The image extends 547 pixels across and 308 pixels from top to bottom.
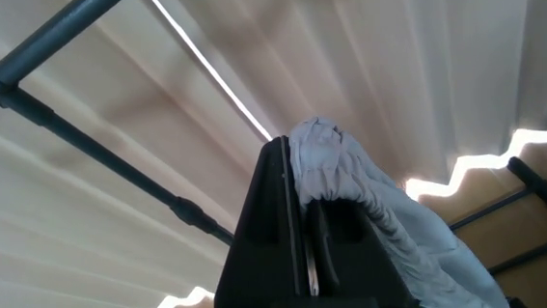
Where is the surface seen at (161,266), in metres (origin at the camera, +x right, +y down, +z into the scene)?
(-0.429, 0.435, 1.211)

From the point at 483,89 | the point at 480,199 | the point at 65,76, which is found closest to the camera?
the point at 65,76

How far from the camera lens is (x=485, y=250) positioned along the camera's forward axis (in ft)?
3.435

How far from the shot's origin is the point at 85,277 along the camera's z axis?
45.53 inches

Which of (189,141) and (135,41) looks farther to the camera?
(189,141)

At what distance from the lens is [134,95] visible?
2.254 ft

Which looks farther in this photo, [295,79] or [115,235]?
[115,235]

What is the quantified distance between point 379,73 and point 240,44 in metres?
0.367

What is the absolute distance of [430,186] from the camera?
1218 millimetres

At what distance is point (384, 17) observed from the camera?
0.695 meters

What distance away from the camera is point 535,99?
98.2 centimetres

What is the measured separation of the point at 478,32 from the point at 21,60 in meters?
0.897

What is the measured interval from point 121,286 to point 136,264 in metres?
0.195

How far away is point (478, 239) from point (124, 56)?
46.70 inches

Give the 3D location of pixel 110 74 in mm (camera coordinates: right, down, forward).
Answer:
(-328, -160, 643)

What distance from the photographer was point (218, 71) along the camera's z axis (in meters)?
0.673

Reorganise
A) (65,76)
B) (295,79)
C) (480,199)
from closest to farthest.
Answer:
(65,76), (295,79), (480,199)

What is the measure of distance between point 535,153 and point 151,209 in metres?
1.303

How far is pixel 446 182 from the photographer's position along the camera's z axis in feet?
3.910

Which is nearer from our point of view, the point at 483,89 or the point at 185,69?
the point at 185,69

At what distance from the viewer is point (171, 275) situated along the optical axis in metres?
1.278

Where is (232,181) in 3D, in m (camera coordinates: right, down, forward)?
(-0.123, 0.081, 0.956)

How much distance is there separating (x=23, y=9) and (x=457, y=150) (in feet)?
4.092
